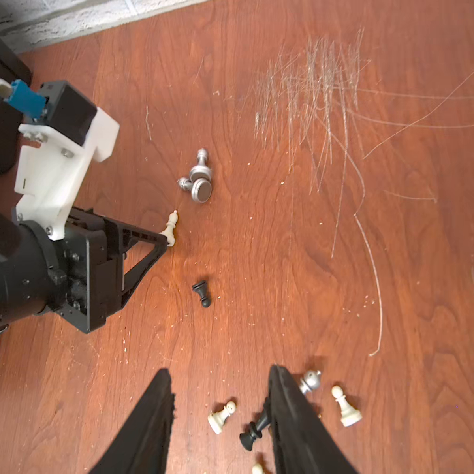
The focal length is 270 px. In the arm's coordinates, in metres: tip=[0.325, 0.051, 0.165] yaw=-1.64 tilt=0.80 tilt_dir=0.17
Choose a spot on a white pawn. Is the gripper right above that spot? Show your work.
White pawn: at (351, 415)
Going straight down, the gripper lands at: (266, 349)
Gap right in the image ≈ 0.063 m
Gap up in the image ≈ -0.040 m
Image right, in the arm's axes = (cos(yaw), sin(yaw)) = (cos(-1.64), sin(-1.64)) = (-0.069, -0.998)
Image up, in the arm's axes = (-sin(yaw), cos(yaw)) = (0.998, -0.069)
Move = gap right × image right + gap up × image up = 0.063 × (-0.069, -0.998) + (-0.040) × (0.998, -0.069) = (-0.044, -0.060) m
New position = tip + move = (0.325, 0.051) + (-0.044, -0.060) = (0.281, -0.009) m
Distance to move = √((-0.044)² + (-0.060)²) = 0.074 m
Lined up (within 0.02 m)? 0.074 ≥ 0.02, so no
